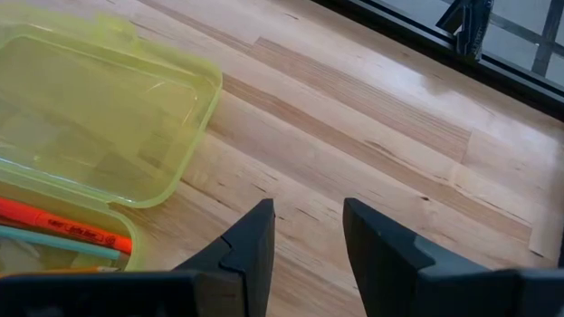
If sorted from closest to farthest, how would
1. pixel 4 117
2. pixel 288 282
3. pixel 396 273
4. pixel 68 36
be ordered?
pixel 396 273, pixel 288 282, pixel 4 117, pixel 68 36

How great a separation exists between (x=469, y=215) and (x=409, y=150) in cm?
7.5

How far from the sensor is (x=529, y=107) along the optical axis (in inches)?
11.59

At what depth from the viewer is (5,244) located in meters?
0.213

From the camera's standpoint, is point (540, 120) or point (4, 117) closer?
point (4, 117)

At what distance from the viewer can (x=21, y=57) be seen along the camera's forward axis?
0.863 ft

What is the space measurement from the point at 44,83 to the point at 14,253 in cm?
14.2

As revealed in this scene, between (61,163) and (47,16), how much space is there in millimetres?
152

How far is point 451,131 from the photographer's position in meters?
0.277

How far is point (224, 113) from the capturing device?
0.262m

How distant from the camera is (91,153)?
240 millimetres

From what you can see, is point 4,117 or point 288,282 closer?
point 288,282

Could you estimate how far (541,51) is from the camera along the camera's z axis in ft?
1.007

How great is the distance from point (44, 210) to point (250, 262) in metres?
0.235

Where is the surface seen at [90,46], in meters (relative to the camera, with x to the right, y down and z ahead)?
(-0.178, -0.104, 0.273)

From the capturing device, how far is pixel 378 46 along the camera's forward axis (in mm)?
302

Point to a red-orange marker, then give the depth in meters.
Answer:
(68, 229), 0.214 meters

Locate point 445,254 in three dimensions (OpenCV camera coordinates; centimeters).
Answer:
(3.6, 2.1, 6.3)
